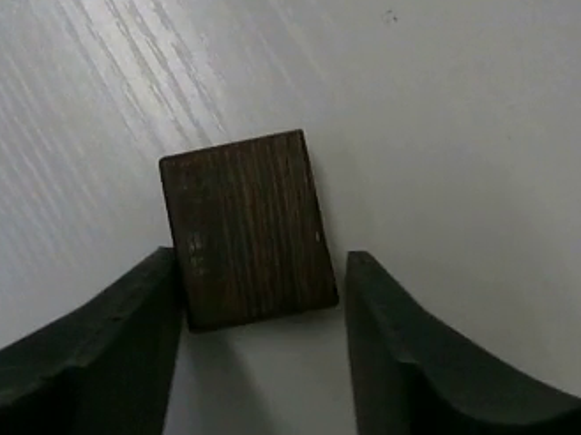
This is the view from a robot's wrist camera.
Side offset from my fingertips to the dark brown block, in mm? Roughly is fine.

Estimate: 3mm to the left.

